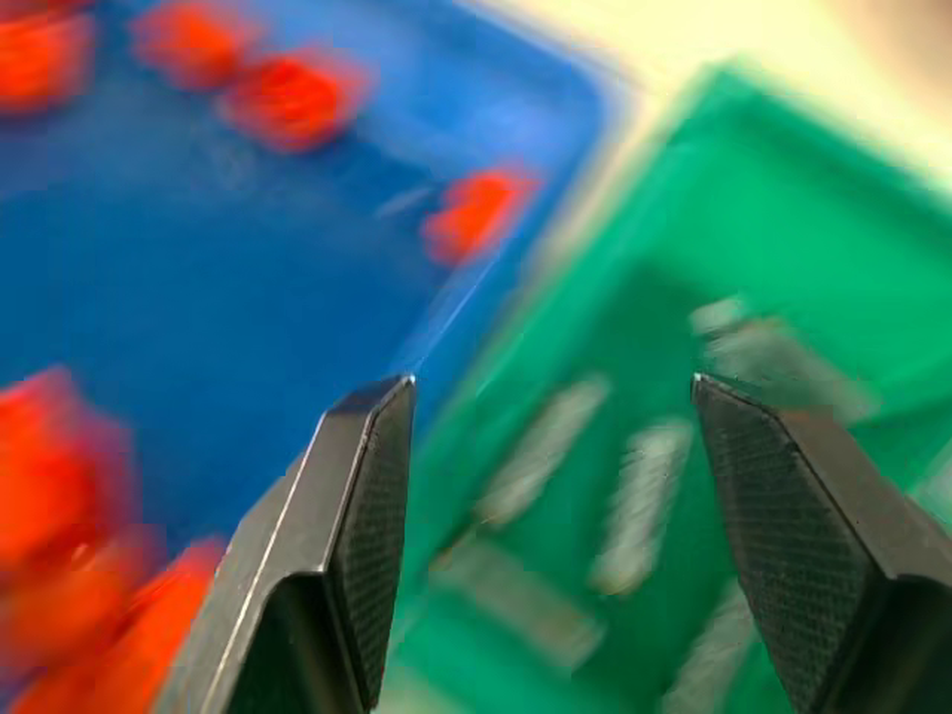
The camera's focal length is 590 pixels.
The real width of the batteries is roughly 2 cm.
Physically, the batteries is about 6 cm in length.
